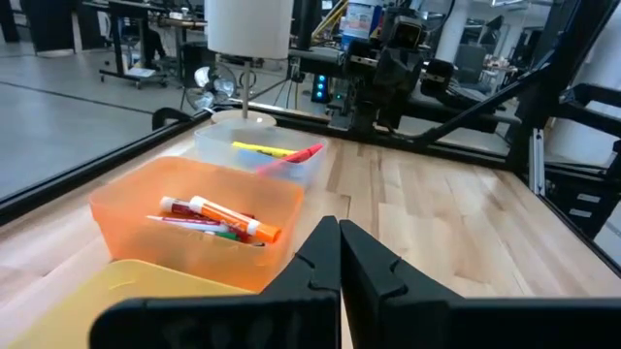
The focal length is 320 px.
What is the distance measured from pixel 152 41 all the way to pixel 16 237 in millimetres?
3850

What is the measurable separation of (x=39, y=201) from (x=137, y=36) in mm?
3878

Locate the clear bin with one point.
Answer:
(217, 145)

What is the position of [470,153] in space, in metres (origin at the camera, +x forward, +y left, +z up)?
(0.692, -0.347, 0.053)

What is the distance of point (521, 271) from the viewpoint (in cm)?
39.0

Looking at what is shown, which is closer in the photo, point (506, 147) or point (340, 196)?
point (340, 196)

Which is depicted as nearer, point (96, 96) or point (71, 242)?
point (71, 242)

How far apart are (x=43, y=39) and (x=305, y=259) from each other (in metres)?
4.712

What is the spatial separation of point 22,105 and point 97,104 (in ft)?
1.655

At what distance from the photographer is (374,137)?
2.290 ft

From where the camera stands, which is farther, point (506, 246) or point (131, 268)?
point (506, 246)

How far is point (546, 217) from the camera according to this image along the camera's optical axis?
511 mm

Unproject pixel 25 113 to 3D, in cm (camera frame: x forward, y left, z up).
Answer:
(234.6, 216.9, 48.0)

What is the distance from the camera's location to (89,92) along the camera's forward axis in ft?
9.440

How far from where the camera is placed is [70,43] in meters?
3.589

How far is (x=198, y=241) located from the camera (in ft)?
0.881

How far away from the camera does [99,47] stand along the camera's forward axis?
3808 millimetres

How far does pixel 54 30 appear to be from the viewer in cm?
344.8
